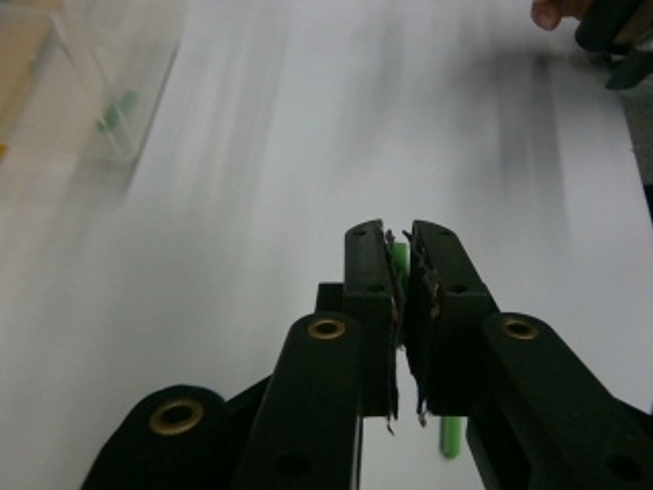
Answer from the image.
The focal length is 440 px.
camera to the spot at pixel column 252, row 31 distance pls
Approximately 29.1 cm.
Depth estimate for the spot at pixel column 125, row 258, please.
Approximately 21.9 cm.
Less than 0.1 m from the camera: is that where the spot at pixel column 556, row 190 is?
No.
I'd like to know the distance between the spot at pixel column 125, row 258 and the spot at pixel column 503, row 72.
Approximately 26.0 cm.
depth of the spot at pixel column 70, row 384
Approximately 19.4 cm.
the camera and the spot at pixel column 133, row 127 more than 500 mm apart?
No.
